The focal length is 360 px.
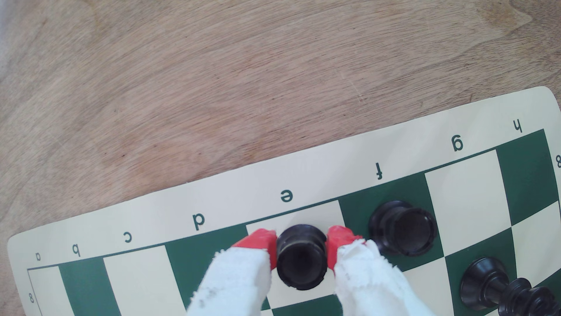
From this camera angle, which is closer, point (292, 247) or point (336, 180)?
point (292, 247)

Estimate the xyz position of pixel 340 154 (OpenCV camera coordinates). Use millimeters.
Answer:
(18, -4, 143)

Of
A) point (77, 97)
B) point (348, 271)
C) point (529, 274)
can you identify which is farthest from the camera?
point (77, 97)

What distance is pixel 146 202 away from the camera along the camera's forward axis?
14.5 centimetres

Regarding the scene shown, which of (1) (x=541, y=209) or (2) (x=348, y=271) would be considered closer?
(2) (x=348, y=271)

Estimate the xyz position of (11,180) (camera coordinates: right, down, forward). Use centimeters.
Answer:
(-18.0, 1.0, 15.5)

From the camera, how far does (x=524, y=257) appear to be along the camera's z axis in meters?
0.132

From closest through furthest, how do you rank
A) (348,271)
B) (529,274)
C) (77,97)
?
(348,271) < (529,274) < (77,97)

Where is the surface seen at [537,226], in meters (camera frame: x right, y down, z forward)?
(0.117, 0.029, 0.133)

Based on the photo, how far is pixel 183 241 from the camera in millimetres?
142

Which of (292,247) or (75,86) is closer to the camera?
(292,247)

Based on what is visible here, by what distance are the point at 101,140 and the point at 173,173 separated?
0.045 m

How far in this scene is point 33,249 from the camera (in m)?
0.148

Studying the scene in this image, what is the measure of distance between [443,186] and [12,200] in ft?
0.788

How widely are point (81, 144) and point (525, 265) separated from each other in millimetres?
227

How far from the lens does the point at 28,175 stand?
0.504 ft

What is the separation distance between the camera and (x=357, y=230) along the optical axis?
13.9cm

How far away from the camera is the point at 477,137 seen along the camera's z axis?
14.0 cm

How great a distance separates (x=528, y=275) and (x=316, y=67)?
0.143 meters

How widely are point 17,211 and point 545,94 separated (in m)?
0.311

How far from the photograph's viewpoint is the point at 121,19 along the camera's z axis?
0.159 meters

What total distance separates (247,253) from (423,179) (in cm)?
7.9

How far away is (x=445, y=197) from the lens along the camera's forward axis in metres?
0.138
